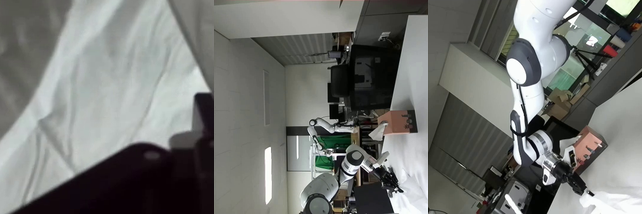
pixel x=132, y=161 distance from lens: 12 cm
pixel x=42, y=15 or pixel x=151, y=63 in front: pixel x=42, y=15
pixel x=2, y=200 depth: 21 cm
